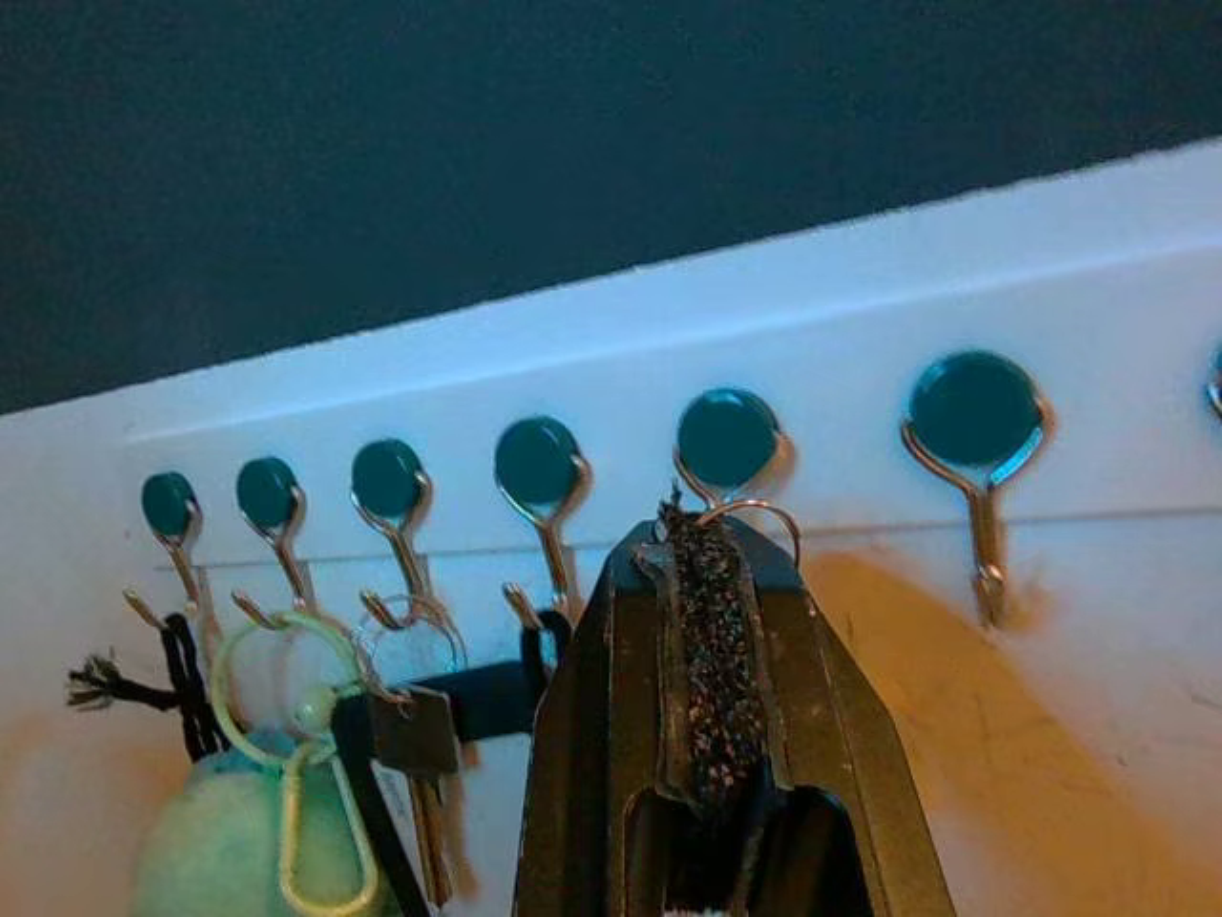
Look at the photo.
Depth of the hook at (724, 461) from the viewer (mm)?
roughly 141mm
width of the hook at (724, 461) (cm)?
roughly 2.1cm
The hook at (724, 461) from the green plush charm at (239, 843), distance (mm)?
roughly 150mm
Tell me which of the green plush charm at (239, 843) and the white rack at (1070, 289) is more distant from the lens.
the green plush charm
